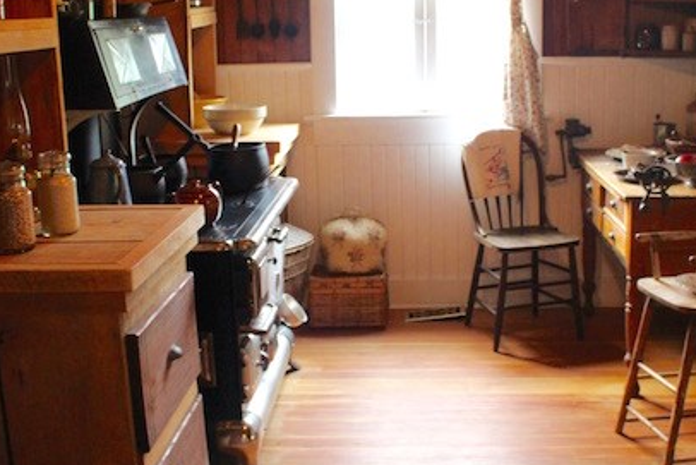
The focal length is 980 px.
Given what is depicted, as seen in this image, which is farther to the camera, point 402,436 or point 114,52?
point 402,436

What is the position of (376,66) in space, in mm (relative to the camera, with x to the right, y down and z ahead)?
(140, -824, 4859)

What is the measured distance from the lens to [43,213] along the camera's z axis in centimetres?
216

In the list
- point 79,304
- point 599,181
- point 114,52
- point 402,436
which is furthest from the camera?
point 599,181

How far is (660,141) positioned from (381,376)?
5.87 ft

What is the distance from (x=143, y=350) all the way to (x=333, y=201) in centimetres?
291

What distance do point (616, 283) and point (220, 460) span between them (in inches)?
94.8

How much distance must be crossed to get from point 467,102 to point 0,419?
3312 millimetres

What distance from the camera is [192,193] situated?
9.69 feet

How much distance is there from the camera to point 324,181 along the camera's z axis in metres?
4.89

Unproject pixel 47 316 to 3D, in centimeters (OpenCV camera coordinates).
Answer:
(-59, 17, 194)

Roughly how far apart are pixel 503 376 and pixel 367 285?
881 mm

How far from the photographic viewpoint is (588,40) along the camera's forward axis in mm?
4692

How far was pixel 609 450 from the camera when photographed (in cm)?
332

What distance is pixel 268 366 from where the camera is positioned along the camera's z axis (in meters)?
3.46

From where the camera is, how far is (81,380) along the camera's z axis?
1.99m

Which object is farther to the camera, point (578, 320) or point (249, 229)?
point (578, 320)

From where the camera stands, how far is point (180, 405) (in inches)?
93.9

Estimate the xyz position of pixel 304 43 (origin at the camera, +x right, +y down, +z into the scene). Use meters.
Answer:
(-0.21, -0.92, 4.77)

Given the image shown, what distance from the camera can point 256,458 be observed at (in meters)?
3.12

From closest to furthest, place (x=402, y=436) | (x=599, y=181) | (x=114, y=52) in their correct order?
(x=114, y=52) < (x=402, y=436) < (x=599, y=181)

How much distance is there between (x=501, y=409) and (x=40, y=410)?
207cm

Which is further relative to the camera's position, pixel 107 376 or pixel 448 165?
pixel 448 165
